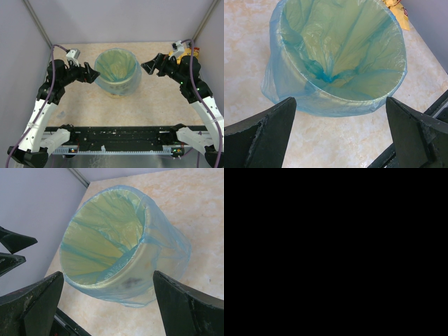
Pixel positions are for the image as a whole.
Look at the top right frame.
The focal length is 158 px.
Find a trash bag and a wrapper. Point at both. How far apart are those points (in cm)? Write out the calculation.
Trash bag: pixel (281, 84), depth ≈ 26.6 cm
Wrapper: pixel (396, 7), depth ≈ 73.3 cm
Gap in the image plane ≈ 50.2 cm
Depth gap = 73.3 - 26.6 = 46.7 cm
Straight-line distance = √(gap in the image plane² + depth gap²) = √(50.2² + 46.7²) = 68.6 cm
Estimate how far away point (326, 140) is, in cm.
43.3
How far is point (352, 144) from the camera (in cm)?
45.5
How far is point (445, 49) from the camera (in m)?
0.761
